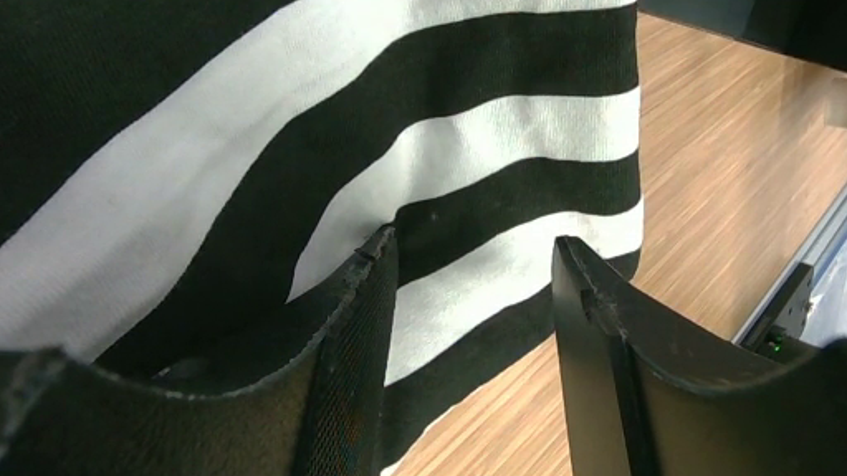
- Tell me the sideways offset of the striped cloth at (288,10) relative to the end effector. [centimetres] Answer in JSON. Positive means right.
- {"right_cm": -3.0}
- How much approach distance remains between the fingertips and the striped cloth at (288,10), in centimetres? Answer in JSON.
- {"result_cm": 0.5}
